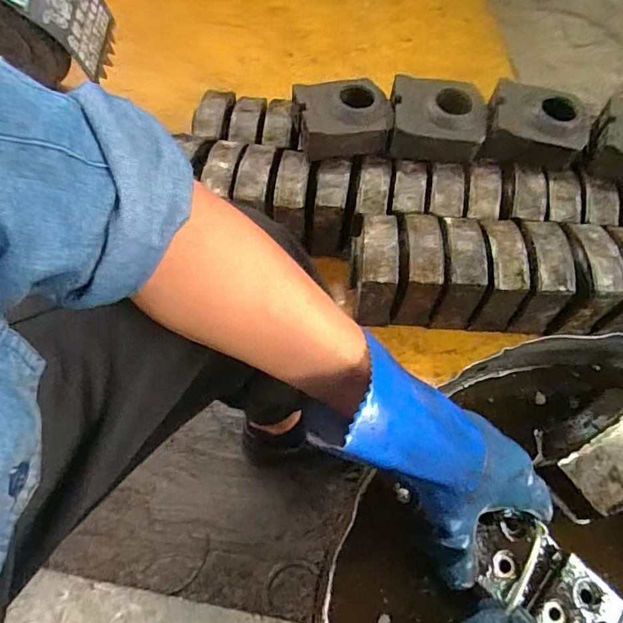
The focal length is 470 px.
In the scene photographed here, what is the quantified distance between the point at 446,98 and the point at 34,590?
3.659 feet

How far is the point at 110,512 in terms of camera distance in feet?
2.551

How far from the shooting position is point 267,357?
0.326m

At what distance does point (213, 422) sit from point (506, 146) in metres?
0.775

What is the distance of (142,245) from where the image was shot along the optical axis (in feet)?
0.882

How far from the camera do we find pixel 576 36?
5.137 feet

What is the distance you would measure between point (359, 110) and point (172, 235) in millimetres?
778

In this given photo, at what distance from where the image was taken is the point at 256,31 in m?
1.501

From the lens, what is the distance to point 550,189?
927 mm

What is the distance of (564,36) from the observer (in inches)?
61.29

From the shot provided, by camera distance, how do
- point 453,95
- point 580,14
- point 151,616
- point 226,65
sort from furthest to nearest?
1. point 580,14
2. point 226,65
3. point 453,95
4. point 151,616

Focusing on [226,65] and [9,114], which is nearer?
[9,114]

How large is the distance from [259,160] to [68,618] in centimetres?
83.7

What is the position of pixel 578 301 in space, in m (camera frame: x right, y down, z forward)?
(0.479, -0.017, 0.850)

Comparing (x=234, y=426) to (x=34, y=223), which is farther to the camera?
(x=234, y=426)

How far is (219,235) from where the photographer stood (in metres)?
0.302

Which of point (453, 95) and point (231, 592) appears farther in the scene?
point (453, 95)

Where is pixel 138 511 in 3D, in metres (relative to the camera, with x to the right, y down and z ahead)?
(-0.284, 0.329, 0.777)

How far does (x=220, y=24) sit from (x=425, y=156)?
1013mm

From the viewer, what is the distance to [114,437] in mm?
384

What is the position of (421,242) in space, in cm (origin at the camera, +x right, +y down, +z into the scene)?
(20.2, -12.7, 86.9)

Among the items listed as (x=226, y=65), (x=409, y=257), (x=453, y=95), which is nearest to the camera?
(x=409, y=257)

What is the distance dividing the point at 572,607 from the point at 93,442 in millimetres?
403
